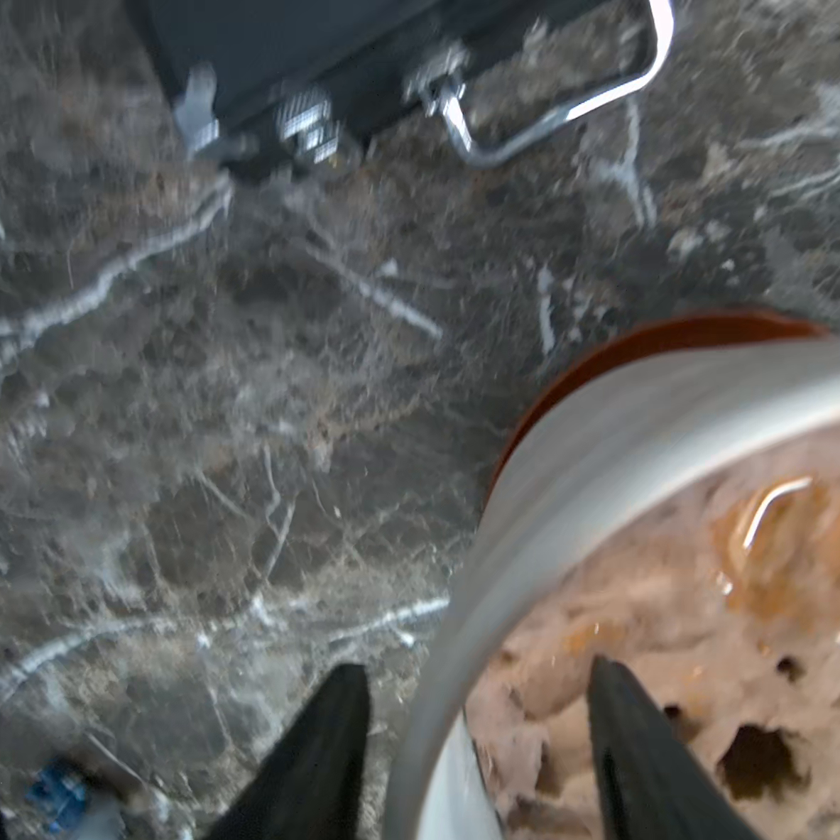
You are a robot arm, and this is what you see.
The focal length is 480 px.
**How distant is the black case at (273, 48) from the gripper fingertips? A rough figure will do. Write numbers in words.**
Two hundred twelve millimetres

